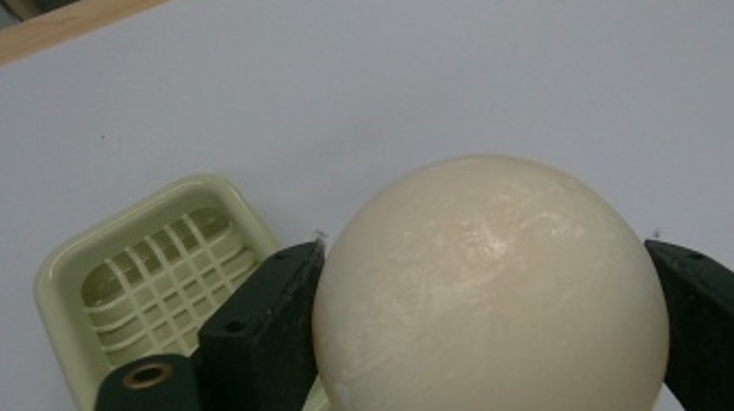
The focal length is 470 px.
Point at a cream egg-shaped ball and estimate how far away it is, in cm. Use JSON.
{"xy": [492, 325], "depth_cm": 7.2}
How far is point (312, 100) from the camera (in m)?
0.27
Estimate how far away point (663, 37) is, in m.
0.29
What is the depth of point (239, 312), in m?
0.07
